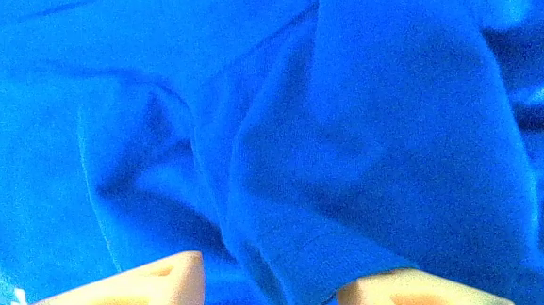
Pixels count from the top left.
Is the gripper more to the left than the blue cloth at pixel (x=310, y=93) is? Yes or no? Yes.
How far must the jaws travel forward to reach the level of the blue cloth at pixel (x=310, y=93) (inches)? 1.8 inches from the fingertips.
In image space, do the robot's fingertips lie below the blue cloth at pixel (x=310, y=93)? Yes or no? Yes.
